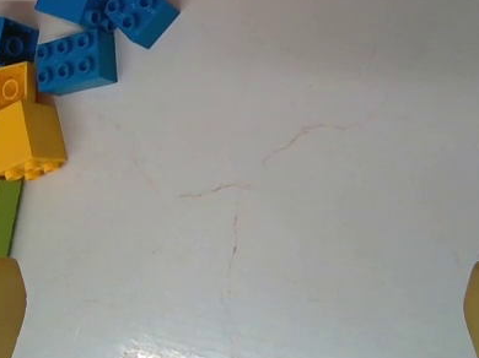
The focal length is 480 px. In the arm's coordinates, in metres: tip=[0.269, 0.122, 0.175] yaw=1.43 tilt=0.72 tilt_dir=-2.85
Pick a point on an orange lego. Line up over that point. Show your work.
Orange lego: at (23, 133)
Going straight down, the gripper lands at: (354, 230)
Error right in the picture: about -0.191 m
Error up in the picture: about 0.054 m
Picture right, in the arm's axes = (cos(yaw), sin(yaw)) = (cos(1.43), sin(1.43)) = (0.140, 0.990)
Picture up, in the arm's axes = (-sin(yaw), cos(yaw)) = (-0.990, 0.140)
Move = error right * picture right + error up * picture up = -0.191 * (0.140, 0.990) + 0.054 * (-0.990, 0.140) = (-0.080, -0.182) m
New position = tip + move = (0.269, 0.122) + (-0.080, -0.182) = (0.189, -0.060) m
Distance to move = sqrt((-0.080)^2 + (-0.182)^2) = 0.199 m
Lined up to begin with (within 0.02 m)? 0.199 >= 0.02, so no
